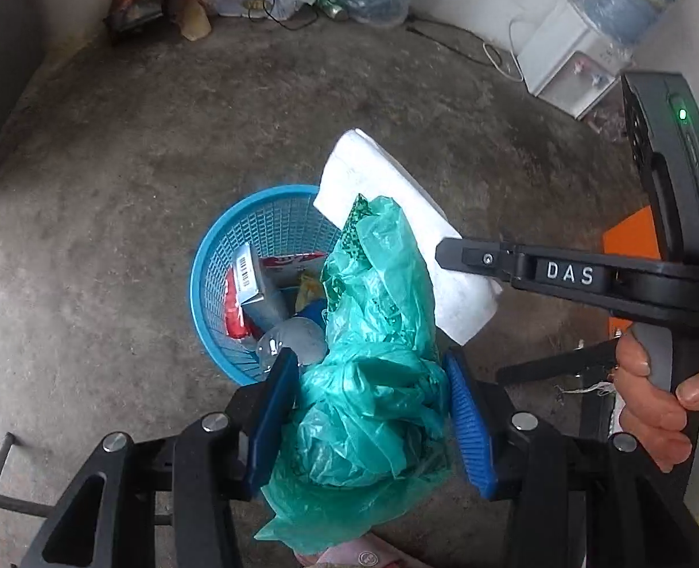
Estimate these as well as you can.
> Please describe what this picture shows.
A gripper holds a crumpled green plastic bag above a blue basket containing discarded items on a dark, worn floor, with a white water dispenser in the background.
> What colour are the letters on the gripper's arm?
White
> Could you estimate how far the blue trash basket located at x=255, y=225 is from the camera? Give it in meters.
0.437 m
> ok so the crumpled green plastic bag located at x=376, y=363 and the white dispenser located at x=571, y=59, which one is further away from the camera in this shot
the white dispenser
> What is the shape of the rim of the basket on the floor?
Round
